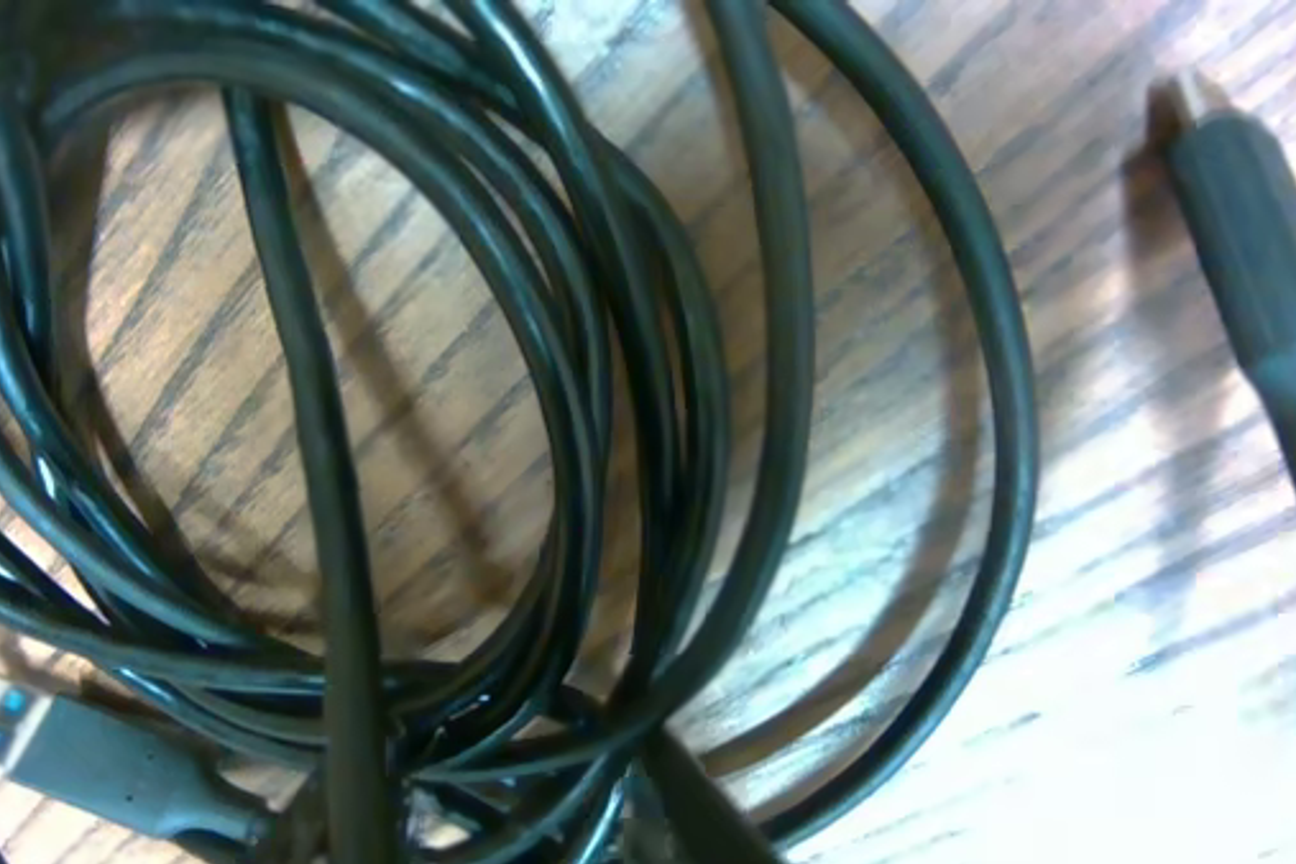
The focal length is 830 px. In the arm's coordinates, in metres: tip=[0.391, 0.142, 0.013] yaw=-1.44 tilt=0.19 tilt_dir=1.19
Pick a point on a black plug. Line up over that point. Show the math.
Black plug: pixel (1258, 233)
Going straight down, the gripper lands at: (543, 719)
Gap right in the image ≈ 0.065 m
Gap up in the image ≈ 0.059 m
Image right, in the arm's axes = (cos(yaw), sin(yaw)) = (cos(-1.44), sin(-1.44)) = (0.130, -0.991)
Image up, in the arm's axes = (-sin(yaw), cos(yaw)) = (0.991, 0.130)
Move = gap right × image right + gap up × image up = 0.065 × (0.130, -0.991) + 0.059 × (0.991, 0.130) = (0.067, -0.057) m
Target = tip + move = (0.391, 0.142) + (0.067, -0.057) = (0.458, 0.085) m
Distance to move = √(0.067² + (-0.057)²) = 0.088 m
Lined up already (within 0.02 m)? 0.088 ≥ 0.02, so no
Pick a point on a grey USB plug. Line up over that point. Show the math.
Grey USB plug: pixel (70, 752)
Going straight down, the gripper lands at: (543, 719)
Gap right in the image ≈ -0.075 m
Gap up in the image ≈ -0.022 m
Image right, in the arm's axes = (cos(yaw), sin(yaw)) = (cos(-1.44), sin(-1.44)) = (0.130, -0.991)
Image up, in the arm's axes = (-sin(yaw), cos(yaw)) = (0.991, 0.130)
Move = gap right × image right + gap up × image up = -0.075 × (0.130, -0.991) + (-0.022) × (0.991, 0.130) = (-0.032, 0.071) m
Target = tip + move = (0.391, 0.142) + (-0.032, 0.071) = (0.359, 0.213) m
Distance to move = √((-0.032)² + 0.071²) = 0.078 m
Lined up already (within 0.02 m)? 0.078 ≥ 0.02, so no
